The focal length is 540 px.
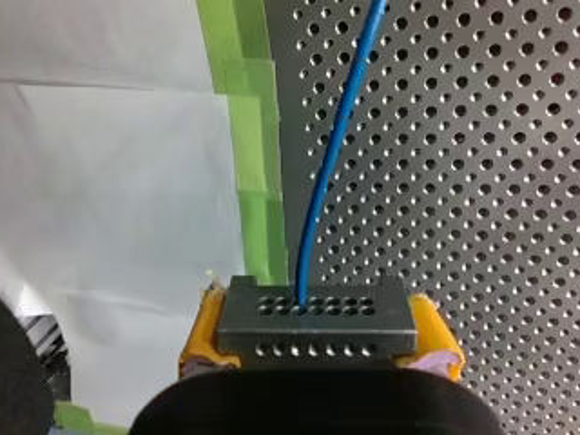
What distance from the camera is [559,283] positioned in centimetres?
43.0

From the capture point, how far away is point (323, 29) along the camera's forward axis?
381mm

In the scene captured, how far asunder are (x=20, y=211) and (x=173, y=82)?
0.250 m

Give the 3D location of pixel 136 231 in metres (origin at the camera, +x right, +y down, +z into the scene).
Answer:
(-0.148, 0.013, 0.532)

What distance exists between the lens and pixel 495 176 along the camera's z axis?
1.306 feet

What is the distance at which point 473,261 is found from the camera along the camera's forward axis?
17.22 inches

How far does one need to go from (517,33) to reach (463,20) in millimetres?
35

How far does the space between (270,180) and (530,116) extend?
0.201m

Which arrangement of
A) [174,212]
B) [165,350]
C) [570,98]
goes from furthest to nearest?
[165,350]
[174,212]
[570,98]

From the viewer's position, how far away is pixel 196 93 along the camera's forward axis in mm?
433

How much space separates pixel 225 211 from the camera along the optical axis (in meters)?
0.482

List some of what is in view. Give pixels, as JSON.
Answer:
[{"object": "blue cable", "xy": [330, 153]}, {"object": "grey perforated connector", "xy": [318, 309]}]

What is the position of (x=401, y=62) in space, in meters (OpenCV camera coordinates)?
(0.077, -0.107, 0.377)

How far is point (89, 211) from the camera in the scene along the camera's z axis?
1.776 ft

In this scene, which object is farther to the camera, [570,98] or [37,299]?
[37,299]

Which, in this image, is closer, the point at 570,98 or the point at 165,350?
the point at 570,98

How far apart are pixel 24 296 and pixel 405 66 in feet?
1.696

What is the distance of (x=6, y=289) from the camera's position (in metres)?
0.647
